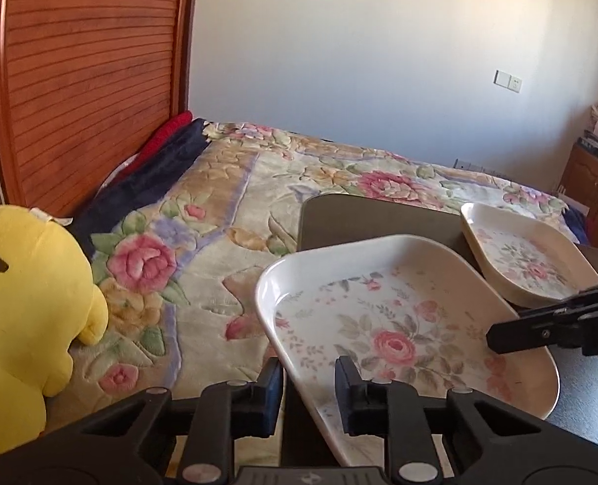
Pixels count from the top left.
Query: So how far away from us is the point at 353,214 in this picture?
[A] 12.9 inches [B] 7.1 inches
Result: A
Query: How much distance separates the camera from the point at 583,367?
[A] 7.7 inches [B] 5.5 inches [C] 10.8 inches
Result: A
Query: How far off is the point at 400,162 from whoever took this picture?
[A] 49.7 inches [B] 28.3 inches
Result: A
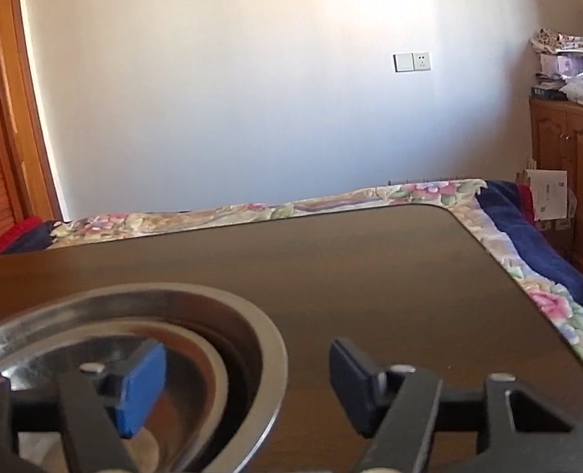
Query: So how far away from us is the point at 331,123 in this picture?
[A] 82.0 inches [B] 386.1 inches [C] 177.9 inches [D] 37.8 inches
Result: A
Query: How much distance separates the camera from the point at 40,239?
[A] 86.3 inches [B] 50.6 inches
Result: B
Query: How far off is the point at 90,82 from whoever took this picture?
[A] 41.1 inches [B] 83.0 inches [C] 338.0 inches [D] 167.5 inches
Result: B
